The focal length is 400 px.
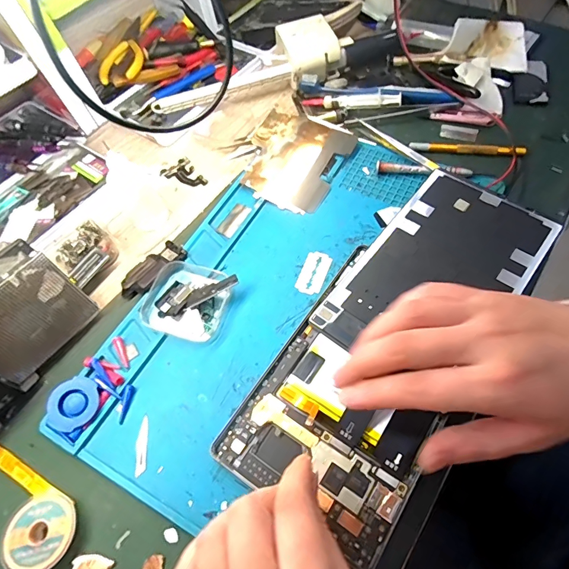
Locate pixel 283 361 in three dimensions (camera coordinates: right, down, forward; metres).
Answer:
(0.000, 0.059, 0.313)

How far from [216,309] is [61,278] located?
0.385ft

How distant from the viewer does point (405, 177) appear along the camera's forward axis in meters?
0.395

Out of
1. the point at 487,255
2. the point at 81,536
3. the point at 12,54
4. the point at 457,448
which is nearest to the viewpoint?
the point at 457,448

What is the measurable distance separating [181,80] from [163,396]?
39.3cm

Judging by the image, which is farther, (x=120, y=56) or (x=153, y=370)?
(x=120, y=56)

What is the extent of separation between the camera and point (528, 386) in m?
0.190

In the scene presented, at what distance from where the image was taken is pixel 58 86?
0.439m

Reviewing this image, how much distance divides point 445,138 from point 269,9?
348mm

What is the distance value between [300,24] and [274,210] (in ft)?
0.788

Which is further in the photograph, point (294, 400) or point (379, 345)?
point (294, 400)

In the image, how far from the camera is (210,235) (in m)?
0.388

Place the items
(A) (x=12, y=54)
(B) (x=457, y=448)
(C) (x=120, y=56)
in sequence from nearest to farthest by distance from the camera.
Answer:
(B) (x=457, y=448)
(A) (x=12, y=54)
(C) (x=120, y=56)

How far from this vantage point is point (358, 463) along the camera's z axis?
0.267 meters

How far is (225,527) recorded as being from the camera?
0.657ft

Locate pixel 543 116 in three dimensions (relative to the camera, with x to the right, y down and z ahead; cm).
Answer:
(27.8, -18.0, 40.7)

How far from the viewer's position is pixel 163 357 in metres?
0.333

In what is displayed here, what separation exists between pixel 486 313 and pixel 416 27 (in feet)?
1.452

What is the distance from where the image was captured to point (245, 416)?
0.297 metres

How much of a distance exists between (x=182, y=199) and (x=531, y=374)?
35.3cm

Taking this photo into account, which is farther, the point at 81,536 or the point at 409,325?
the point at 81,536

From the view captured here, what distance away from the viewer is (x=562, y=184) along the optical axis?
1.200ft

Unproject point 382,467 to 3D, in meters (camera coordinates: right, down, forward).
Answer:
(0.065, 0.121, 0.264)
